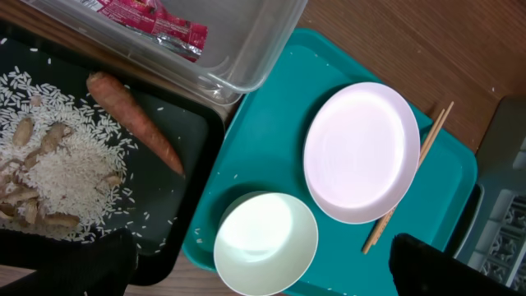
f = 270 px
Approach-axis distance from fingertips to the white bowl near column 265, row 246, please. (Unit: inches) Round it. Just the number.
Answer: 7
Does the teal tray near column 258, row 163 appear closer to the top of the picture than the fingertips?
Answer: yes
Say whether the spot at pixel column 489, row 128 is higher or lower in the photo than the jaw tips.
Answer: higher
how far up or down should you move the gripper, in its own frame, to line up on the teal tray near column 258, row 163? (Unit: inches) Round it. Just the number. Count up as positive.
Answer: -3
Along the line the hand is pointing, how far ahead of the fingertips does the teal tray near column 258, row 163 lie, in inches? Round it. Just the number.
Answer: 8
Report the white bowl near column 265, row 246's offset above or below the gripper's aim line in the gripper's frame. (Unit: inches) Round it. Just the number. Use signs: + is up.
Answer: -7
